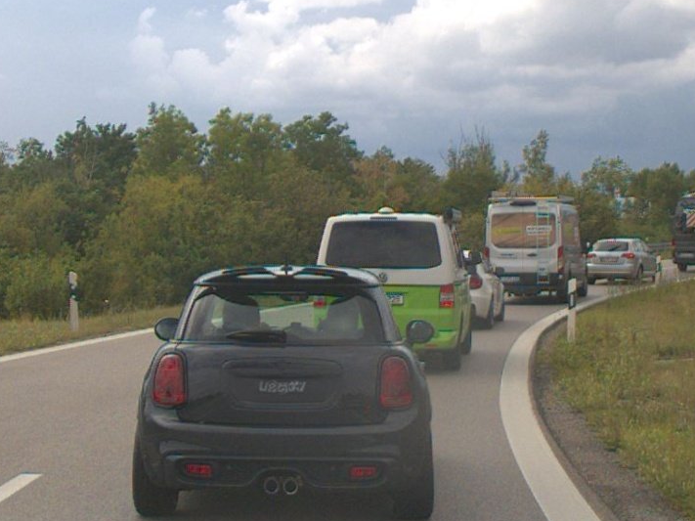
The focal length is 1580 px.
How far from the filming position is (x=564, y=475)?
11025mm

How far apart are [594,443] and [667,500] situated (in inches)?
120

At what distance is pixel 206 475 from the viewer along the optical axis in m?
8.47

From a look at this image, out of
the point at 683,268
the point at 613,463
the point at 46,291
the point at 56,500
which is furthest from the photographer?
the point at 683,268

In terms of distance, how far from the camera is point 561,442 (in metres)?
13.1

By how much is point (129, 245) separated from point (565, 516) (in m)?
41.6

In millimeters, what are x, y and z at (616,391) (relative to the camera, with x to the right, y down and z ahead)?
(2748, 1276, 16362)

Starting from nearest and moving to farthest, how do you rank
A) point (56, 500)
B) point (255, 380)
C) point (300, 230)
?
point (255, 380)
point (56, 500)
point (300, 230)

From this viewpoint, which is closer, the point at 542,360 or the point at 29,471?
the point at 29,471

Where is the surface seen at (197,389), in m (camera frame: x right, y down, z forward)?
(-0.82, 0.67, 8.64)

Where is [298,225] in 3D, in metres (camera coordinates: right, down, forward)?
(-1.81, -1.23, 58.04)

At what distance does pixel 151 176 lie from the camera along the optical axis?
6679 centimetres

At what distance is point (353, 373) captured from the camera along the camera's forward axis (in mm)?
8687

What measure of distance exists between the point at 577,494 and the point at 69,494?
10.6 ft

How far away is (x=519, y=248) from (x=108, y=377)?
71.4 ft

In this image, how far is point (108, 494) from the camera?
32.9 ft

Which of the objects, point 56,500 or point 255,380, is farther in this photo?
point 56,500

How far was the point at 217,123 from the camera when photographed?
2658 inches

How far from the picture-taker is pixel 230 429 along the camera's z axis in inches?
339

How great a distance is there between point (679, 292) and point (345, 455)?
37.4 metres

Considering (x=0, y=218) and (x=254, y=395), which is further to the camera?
(x=0, y=218)

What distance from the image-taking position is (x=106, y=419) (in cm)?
1435

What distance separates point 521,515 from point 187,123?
61.9m
